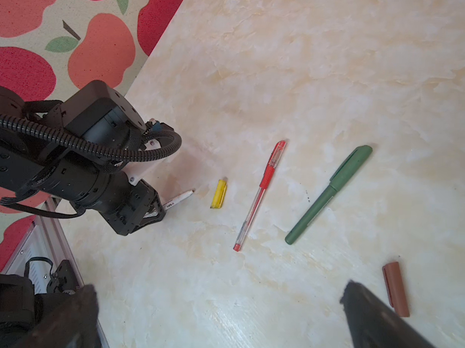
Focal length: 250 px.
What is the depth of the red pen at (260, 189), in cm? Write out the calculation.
Actual span ≈ 15.2 cm
Edges: (235, 250), (282, 140)
Span in the image = sqrt((282 - 235)^2 + (250 - 140)^2) = 120 px
Distance from the camera = focal length * actual span / span in the image = 250 * 15.2 / 120 = 31.7 cm
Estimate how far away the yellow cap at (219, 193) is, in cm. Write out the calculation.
Actual span ≈ 4.4 cm
Edges: (215, 208), (225, 178)
Span in the image = sqrt((225 - 215)^2 + (208 - 178)^2) = 32 px
Distance from the camera = focal length * actual span / span in the image = 250 * 4.4 / 32 = 34.4 cm
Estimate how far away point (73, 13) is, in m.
0.556
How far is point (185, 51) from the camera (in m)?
0.561
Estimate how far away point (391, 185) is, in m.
0.270
